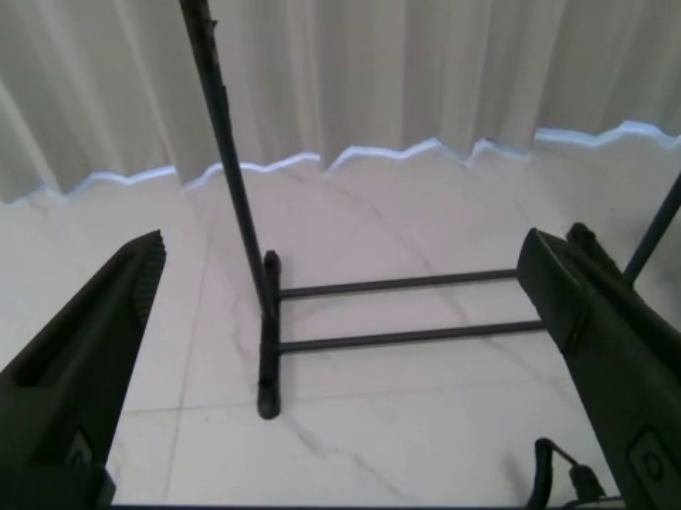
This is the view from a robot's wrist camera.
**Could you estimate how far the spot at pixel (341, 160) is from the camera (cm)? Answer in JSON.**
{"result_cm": 140.1}

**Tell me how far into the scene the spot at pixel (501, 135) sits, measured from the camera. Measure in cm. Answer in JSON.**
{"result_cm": 140.1}

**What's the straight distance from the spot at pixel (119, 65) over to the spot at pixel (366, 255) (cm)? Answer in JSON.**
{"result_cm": 81.5}

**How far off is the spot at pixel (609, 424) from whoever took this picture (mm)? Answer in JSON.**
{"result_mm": 147}

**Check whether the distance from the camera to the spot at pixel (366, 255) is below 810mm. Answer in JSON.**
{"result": false}

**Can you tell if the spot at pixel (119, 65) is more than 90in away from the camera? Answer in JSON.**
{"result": false}

